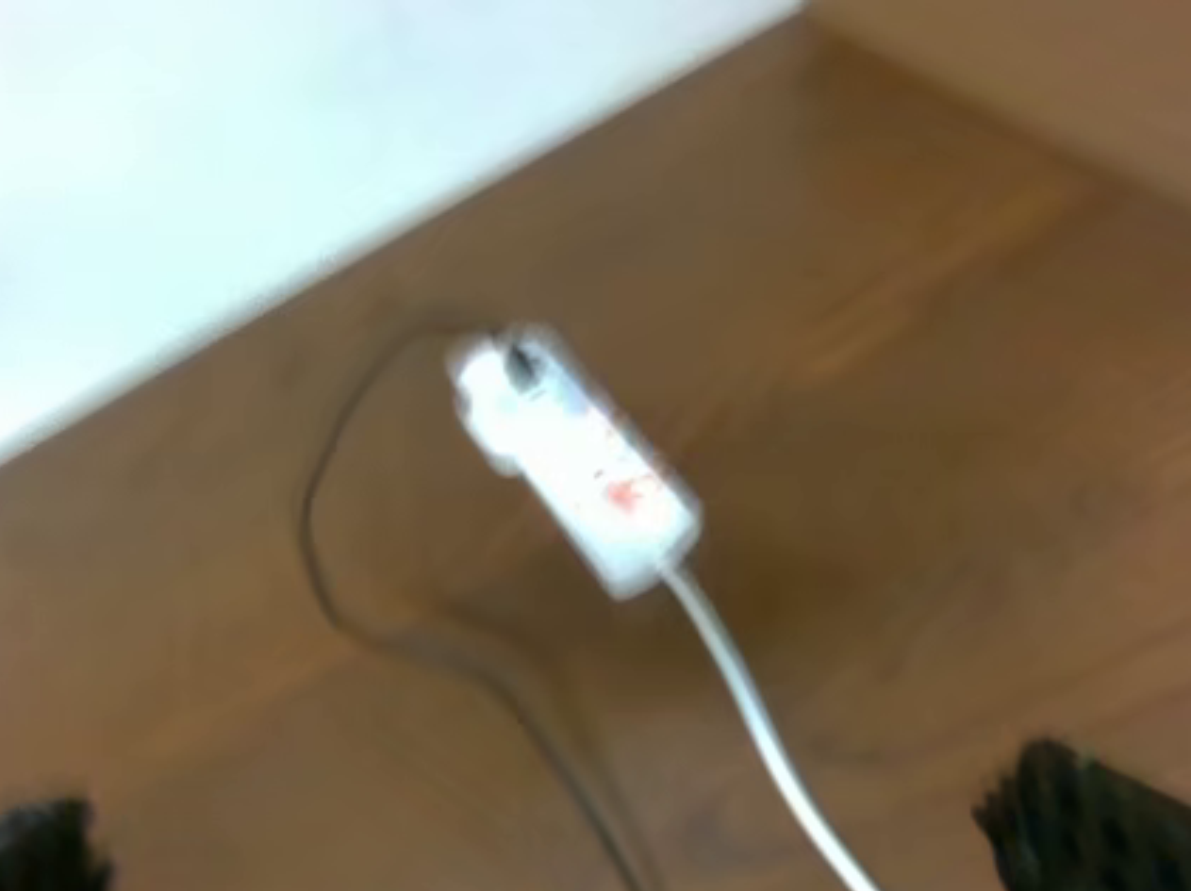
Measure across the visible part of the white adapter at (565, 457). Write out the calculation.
Real span ≈ 6.9 cm
Edge pixels: (533, 485), (617, 414)
Span in the image = √((617 - 533)² + (485 - 414)²) = 110 px
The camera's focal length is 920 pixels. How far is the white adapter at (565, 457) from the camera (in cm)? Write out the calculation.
Depth = focal length × real span / span in the image = 920 × 6.9 / 110 = 57.7 cm
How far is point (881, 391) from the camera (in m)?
0.555
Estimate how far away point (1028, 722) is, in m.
0.429
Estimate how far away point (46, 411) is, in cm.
74.4
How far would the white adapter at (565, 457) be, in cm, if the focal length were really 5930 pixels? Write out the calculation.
Depth = focal length × real span / span in the image = 5930 × 6.9 / 110 = 372.0 cm
